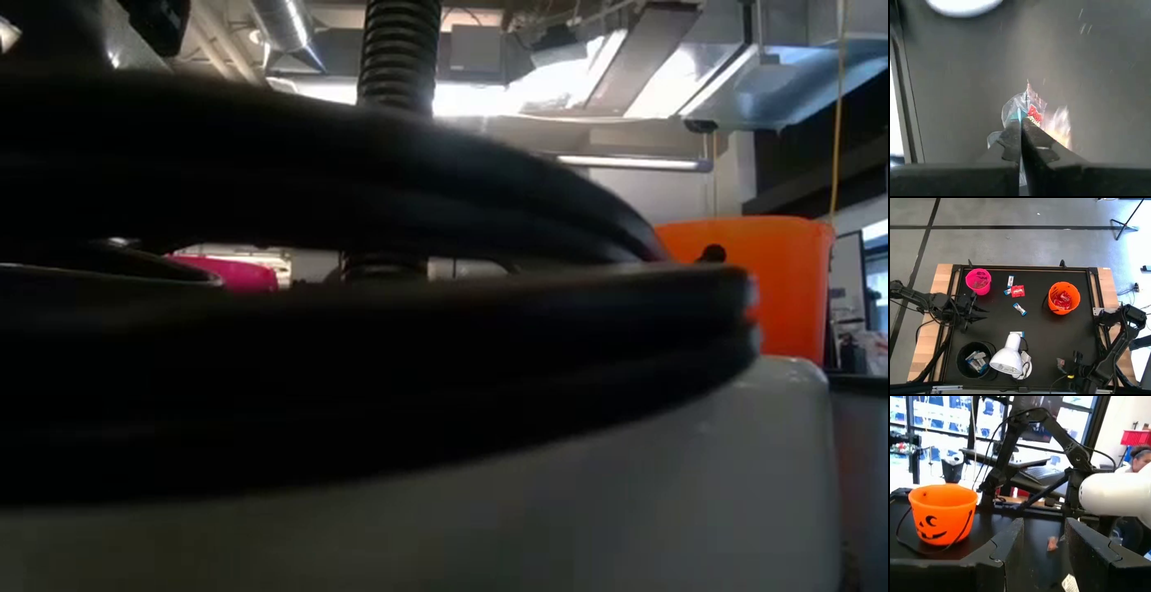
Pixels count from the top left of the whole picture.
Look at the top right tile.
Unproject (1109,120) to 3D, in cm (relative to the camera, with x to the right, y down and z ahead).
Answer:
(8.5, 2.1, 17.8)

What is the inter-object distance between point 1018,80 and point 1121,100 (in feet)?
0.345

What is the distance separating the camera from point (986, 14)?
0.205m

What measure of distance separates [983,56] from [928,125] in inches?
3.66

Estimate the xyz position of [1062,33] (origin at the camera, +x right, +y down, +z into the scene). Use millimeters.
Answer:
(46, -72, 201)

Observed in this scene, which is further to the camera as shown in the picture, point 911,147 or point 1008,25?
point 1008,25

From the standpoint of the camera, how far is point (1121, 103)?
0.182 metres

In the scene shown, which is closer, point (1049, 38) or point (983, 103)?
point (983, 103)

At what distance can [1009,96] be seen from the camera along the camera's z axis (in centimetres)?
18.0

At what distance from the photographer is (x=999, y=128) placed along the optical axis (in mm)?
172

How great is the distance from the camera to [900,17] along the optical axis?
201 millimetres

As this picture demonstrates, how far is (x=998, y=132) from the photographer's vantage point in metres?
0.170

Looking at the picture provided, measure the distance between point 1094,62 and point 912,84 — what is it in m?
0.196

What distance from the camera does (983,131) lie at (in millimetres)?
171

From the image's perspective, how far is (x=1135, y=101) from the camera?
0.601 feet

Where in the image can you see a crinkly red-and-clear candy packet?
(1025, 113)

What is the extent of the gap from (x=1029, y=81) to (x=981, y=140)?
7.7 centimetres
